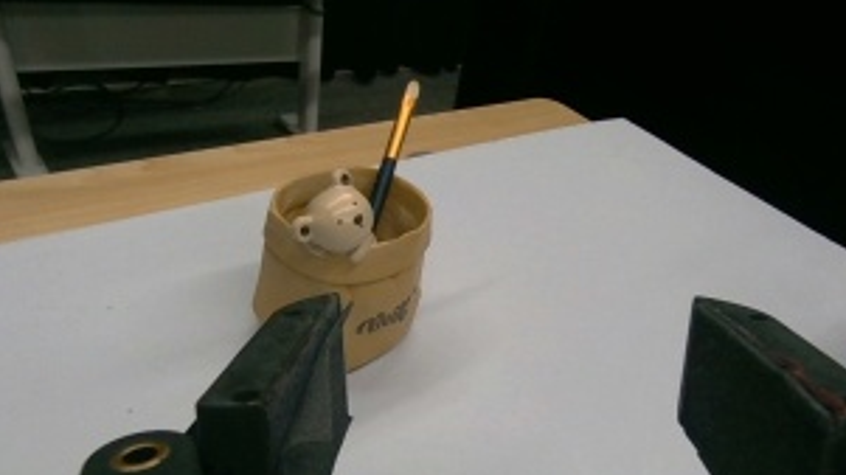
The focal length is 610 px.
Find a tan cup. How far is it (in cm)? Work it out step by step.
Pixel: (375, 282)
Edges: (263, 256), (418, 280)
Size in the image = sqrt((418 - 263)^2 + (280 - 256)^2) = 157 px
Real size ≈ 7.4 cm
Depth = focal length * real size / size in the image = 610 * 7.4 / 157 = 28.8 cm
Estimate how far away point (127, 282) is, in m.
0.330
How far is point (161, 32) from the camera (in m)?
1.491
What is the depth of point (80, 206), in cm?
40.0
